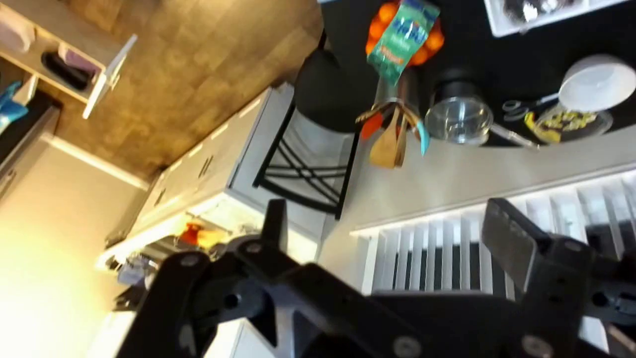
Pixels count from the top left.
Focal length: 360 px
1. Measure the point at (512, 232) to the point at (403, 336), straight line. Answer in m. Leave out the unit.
0.087
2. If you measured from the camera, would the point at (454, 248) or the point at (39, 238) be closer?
point at (454, 248)
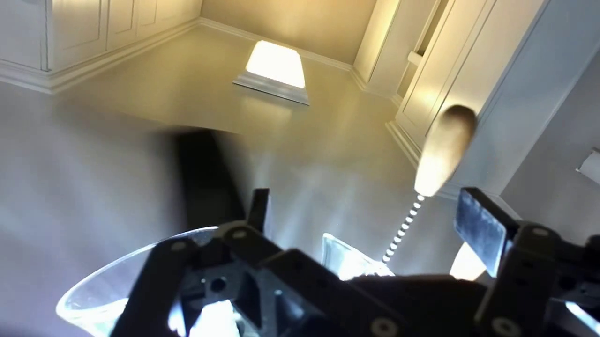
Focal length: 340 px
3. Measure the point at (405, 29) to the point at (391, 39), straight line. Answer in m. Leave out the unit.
0.149
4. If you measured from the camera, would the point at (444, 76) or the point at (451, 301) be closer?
point at (451, 301)
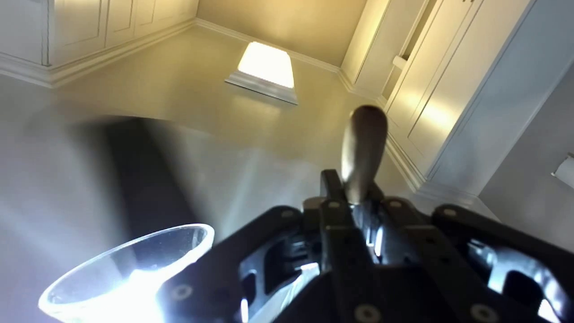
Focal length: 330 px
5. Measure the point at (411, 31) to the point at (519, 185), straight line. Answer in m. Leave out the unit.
2.181
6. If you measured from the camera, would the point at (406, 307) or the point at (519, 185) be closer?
point at (406, 307)
